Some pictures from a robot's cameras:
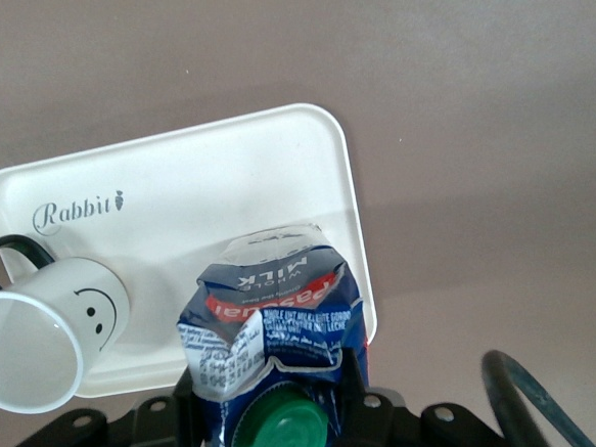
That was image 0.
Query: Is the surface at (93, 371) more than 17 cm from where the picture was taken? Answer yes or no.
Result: Yes
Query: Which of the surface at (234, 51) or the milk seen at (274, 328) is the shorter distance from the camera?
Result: The milk seen at (274, 328)
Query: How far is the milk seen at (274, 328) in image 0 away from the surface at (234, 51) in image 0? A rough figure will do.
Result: 23 cm
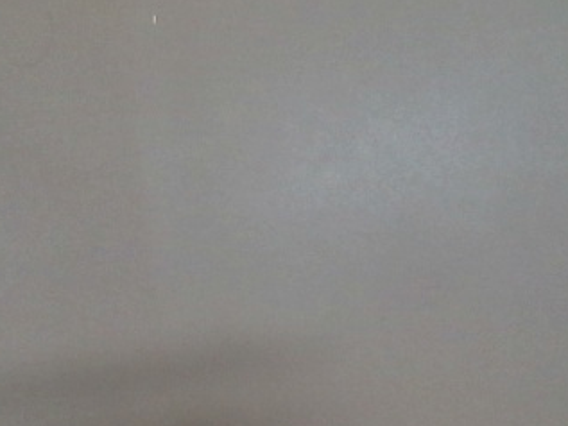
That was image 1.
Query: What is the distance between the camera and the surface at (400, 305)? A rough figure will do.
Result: 61 cm
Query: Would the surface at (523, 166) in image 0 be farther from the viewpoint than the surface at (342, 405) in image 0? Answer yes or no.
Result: Yes
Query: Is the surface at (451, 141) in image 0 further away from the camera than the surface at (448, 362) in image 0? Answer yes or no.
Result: No
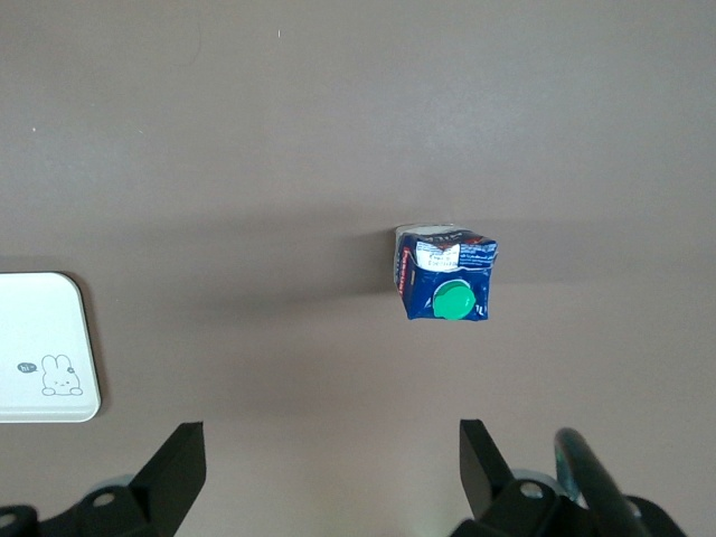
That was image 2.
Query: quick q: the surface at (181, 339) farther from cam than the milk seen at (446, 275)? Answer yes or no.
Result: Yes
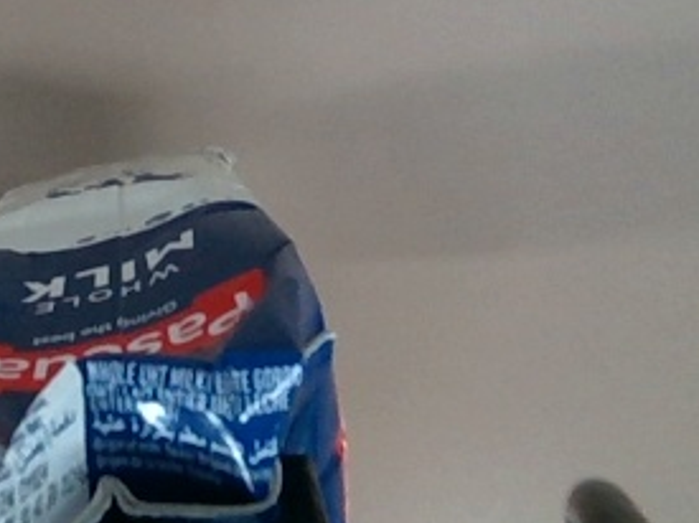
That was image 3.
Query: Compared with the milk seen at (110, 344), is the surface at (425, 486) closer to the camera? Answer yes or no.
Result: No
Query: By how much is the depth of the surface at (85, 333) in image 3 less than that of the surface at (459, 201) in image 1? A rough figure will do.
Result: 47 cm
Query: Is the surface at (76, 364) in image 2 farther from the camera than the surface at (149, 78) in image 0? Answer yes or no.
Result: Yes
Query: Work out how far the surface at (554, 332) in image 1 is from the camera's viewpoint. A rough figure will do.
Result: 61 cm
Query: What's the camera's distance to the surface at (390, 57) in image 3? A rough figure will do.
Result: 41 cm
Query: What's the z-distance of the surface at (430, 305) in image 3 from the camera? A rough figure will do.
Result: 47 cm
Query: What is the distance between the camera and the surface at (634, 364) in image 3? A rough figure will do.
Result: 49 cm
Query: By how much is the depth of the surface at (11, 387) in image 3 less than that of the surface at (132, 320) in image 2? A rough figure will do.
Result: 45 cm
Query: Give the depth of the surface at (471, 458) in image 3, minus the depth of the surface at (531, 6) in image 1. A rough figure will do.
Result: -11 cm
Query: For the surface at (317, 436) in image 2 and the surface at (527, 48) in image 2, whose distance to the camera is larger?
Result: The surface at (317, 436) in image 2
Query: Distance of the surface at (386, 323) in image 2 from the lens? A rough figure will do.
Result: 57 cm
